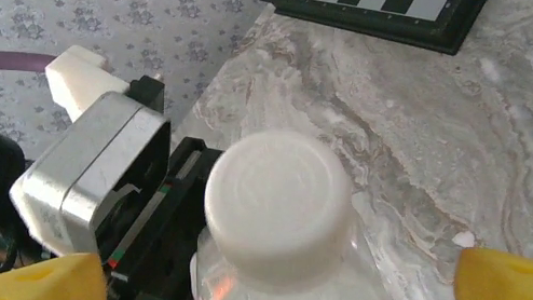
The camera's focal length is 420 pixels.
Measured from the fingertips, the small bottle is 0.1 in away.
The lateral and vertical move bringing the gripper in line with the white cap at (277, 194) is 0.0 in left and 0.7 in up.
